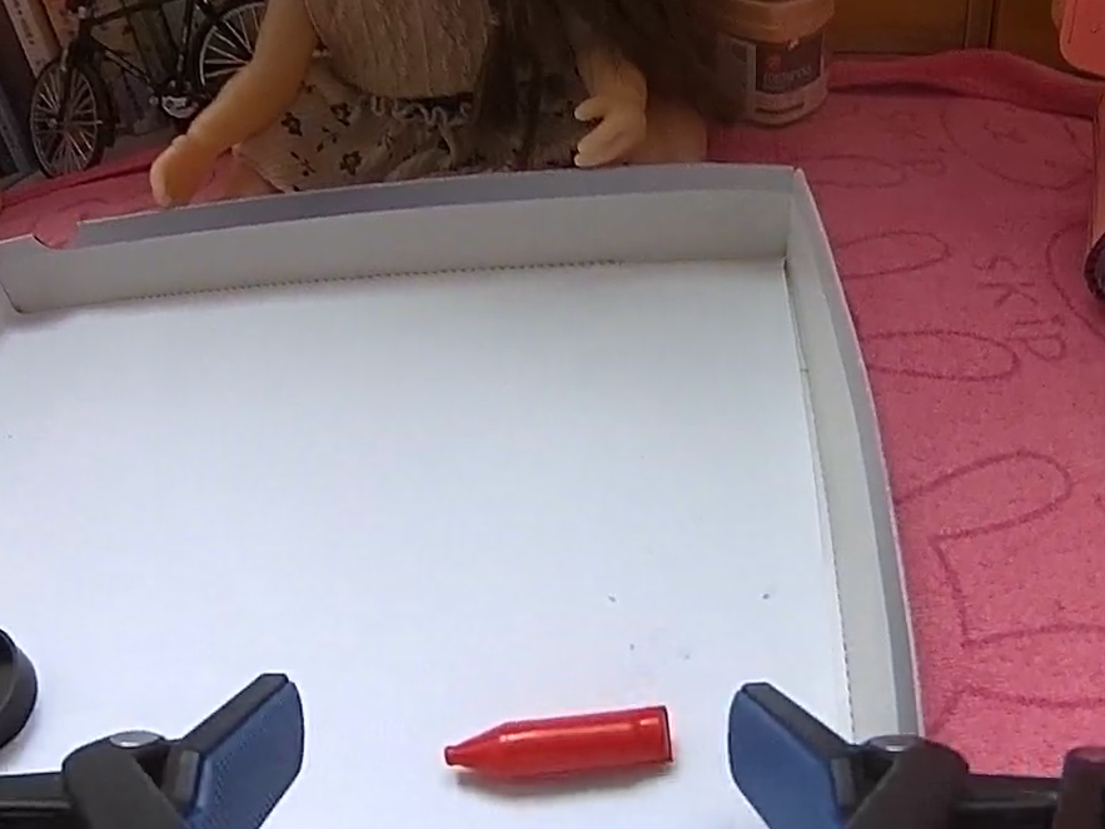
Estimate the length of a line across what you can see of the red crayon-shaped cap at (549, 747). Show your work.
Real span ≈ 4.6 cm
Opposite edges: (446, 760), (669, 734)
Apparent span = √((669 − 446)² + (760 − 734)²) = 225 px
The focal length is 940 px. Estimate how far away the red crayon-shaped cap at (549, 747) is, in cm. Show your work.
Distance = focal length × real span ÷ apparent span = 940 × 4.6 ÷ 225 = 19.2 cm
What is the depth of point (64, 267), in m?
0.318
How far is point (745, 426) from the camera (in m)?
0.244
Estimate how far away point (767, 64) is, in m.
0.328
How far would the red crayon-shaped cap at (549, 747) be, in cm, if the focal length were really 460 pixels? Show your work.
Distance = focal length × real span ÷ apparent span = 460 × 4.6 ÷ 225 = 9.4 cm
